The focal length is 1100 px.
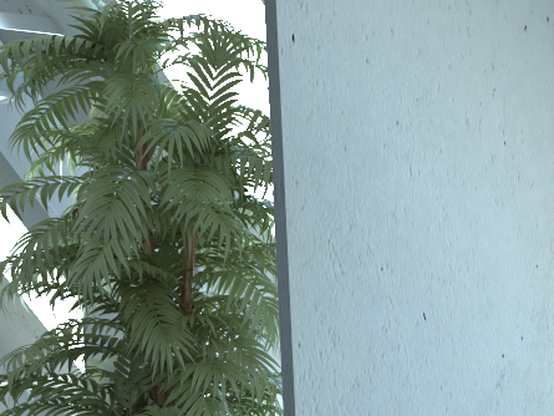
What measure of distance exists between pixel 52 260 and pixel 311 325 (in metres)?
0.44

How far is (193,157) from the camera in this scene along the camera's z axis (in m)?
1.68

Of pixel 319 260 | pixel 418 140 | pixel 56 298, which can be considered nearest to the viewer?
pixel 56 298

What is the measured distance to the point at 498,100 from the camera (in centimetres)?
207

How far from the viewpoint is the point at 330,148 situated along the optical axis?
1819 millimetres

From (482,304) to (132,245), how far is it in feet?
2.32

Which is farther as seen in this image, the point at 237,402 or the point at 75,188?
the point at 237,402

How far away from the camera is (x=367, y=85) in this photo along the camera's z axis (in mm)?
1877

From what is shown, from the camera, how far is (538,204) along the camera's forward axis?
2.11 metres

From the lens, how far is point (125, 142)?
1622 millimetres

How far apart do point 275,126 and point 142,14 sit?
0.27 meters

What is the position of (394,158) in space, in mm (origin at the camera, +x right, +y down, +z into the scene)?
(202, -85, 1898)

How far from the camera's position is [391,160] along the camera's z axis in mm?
1895

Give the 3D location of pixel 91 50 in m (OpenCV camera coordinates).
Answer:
(-0.26, -0.22, 1.60)

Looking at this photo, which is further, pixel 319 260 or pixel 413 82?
pixel 413 82

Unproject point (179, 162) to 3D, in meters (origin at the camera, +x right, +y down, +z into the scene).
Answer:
(-0.14, -0.07, 1.67)

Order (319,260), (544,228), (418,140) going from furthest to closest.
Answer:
(544,228) > (418,140) > (319,260)

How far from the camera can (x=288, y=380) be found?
175cm

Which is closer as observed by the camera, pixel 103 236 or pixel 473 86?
pixel 103 236

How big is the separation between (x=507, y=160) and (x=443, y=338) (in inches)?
14.7

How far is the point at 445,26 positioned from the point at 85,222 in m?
0.79

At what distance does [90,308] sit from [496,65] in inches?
36.7

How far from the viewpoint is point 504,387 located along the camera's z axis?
2.02 metres
